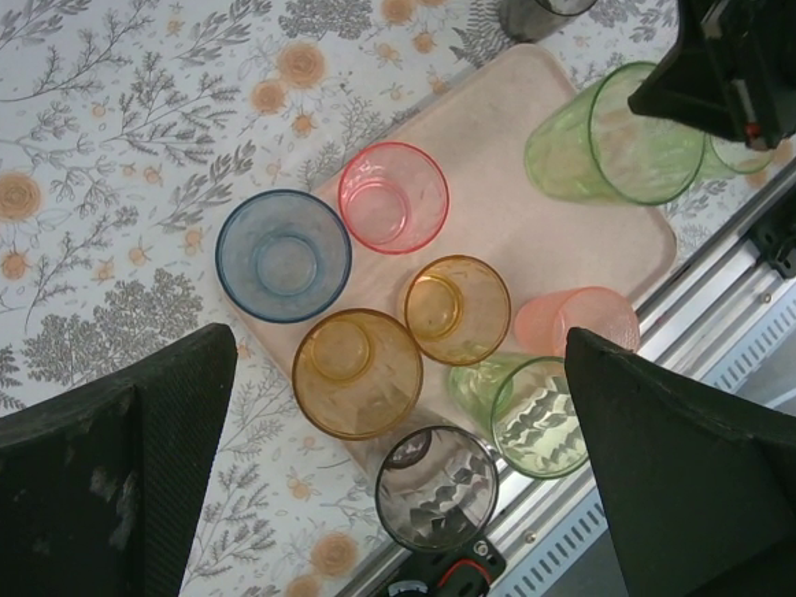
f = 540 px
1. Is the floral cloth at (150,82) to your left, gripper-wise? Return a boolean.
True
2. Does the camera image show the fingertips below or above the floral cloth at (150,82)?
Below.
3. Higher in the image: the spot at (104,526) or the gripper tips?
The gripper tips.
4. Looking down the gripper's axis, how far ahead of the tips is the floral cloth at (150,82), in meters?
0.330 meters.
